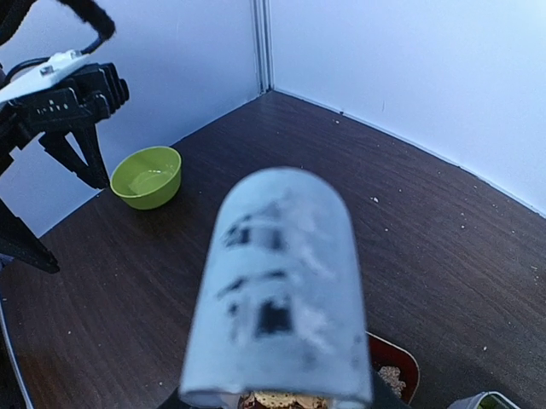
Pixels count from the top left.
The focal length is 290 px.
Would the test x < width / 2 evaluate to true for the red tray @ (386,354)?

no

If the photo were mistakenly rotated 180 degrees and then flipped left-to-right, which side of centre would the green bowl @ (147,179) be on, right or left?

left

